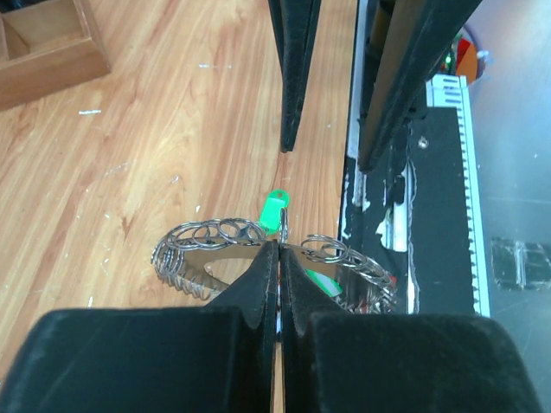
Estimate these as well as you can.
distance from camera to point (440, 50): 3.7 in
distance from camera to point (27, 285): 12.1 in
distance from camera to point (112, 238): 12.7 in
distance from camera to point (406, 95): 4.1 in
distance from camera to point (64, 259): 12.5 in
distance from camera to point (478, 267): 11.6 in
